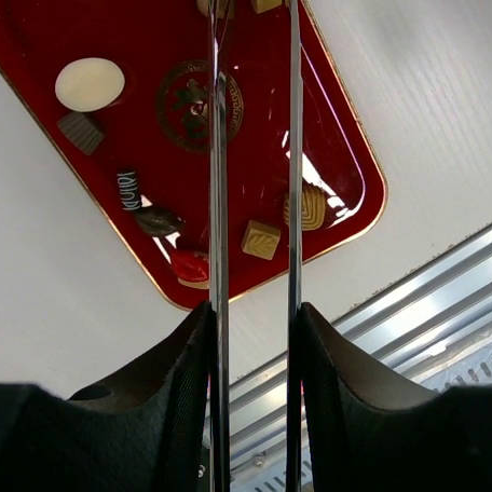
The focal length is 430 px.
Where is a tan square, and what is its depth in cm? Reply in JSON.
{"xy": [261, 237], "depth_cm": 28.5}
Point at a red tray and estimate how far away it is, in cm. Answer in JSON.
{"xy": [156, 38], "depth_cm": 24.7}
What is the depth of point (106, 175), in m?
0.27
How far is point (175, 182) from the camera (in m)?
0.28
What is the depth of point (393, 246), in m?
0.30
